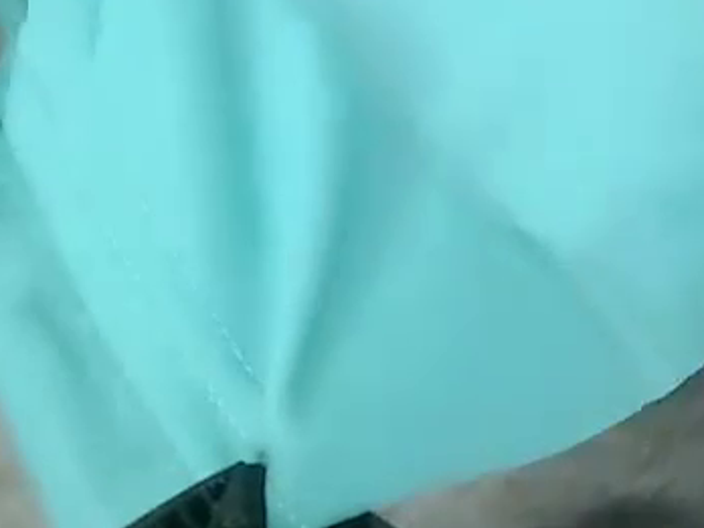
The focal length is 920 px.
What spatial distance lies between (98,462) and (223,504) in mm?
136

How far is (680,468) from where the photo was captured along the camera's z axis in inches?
10.84

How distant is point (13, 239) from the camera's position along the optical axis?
230 mm

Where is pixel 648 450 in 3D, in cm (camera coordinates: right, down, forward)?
(8.7, 5.5, 27.2)

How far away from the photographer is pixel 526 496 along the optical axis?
0.882 ft

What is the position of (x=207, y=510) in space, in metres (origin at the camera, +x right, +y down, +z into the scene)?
(-0.019, 0.032, 0.118)

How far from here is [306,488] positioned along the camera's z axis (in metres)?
0.126

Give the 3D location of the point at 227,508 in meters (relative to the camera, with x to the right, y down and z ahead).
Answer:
(-0.016, 0.032, 0.117)

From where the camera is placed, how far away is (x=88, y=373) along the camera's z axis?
0.779 ft

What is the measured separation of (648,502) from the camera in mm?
276

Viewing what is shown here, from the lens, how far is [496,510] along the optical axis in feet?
0.879

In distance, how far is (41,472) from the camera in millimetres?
244

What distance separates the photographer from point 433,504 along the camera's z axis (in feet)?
0.868
